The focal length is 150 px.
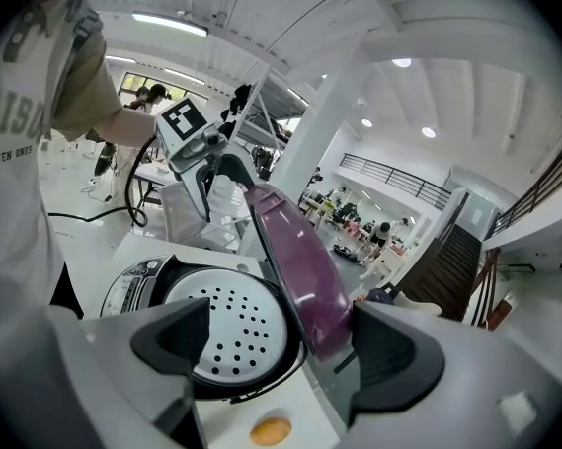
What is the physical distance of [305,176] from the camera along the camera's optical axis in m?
1.221

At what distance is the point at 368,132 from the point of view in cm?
618.8

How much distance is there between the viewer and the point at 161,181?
1.257 m

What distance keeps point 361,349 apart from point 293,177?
121.3 centimetres

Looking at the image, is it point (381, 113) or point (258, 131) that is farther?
point (381, 113)

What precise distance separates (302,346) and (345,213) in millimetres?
5936

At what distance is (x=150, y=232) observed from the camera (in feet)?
4.642

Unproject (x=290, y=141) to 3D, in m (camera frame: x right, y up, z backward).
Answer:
(0.085, 0.705, -1.172)

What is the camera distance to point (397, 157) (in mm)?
5114

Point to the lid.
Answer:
[302,261]

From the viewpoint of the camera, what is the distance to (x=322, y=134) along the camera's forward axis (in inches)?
42.33

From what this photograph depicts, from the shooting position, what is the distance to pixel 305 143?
1067 millimetres

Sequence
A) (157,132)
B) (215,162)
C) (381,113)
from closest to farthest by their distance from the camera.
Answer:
(157,132) < (215,162) < (381,113)

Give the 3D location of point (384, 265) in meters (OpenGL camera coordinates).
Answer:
(1.937, -0.764, -2.397)

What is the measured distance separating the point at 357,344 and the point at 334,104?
141.9 centimetres

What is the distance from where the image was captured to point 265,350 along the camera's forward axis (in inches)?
9.38

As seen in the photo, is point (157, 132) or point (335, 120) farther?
point (335, 120)

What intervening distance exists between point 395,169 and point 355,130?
274.8cm
